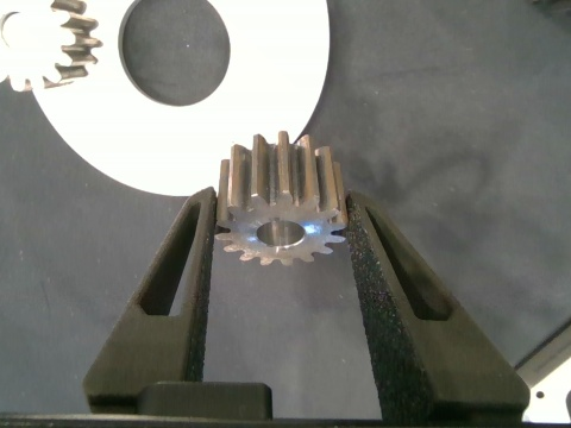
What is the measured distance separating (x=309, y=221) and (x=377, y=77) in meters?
0.104

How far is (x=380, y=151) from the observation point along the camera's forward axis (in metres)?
0.203

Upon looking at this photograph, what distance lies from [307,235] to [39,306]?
0.186 meters

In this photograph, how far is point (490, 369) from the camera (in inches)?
2.80

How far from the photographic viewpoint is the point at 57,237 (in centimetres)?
20.2

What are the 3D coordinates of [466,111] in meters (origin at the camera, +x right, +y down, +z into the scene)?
(0.089, -0.051, 0.200)

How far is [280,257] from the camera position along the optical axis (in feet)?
0.463

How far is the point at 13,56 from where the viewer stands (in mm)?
135

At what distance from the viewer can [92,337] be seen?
0.228 m

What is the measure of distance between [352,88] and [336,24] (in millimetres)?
30

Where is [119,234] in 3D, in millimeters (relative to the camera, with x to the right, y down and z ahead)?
(-91, 11, 204)

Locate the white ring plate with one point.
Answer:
(259, 113)

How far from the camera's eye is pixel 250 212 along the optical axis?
111mm

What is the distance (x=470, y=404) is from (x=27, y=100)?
8.15 inches

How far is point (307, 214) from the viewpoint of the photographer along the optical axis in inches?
4.50

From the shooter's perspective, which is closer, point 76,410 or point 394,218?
point 394,218

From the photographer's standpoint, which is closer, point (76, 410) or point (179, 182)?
point (179, 182)

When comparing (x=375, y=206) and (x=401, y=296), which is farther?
(x=375, y=206)

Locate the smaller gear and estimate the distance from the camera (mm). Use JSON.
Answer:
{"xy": [278, 178], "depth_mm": 111}
